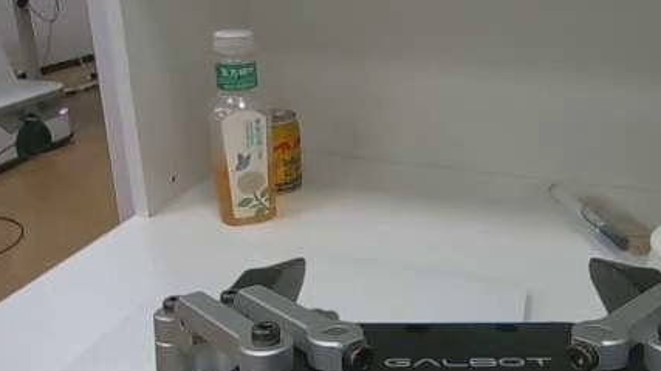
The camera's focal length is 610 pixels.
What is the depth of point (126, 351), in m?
0.433
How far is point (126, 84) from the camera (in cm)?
60.7
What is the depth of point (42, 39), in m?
4.048
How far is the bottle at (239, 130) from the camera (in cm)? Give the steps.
True size ≈ 20.3 cm
Edges: (230, 29), (249, 223)
Size in the image = √((249 − 230)² + (223 − 29)²) = 195 px
Distance from the camera = focal length × true size ÷ size in the image = 610 × 20.3 ÷ 195 = 63.5 cm
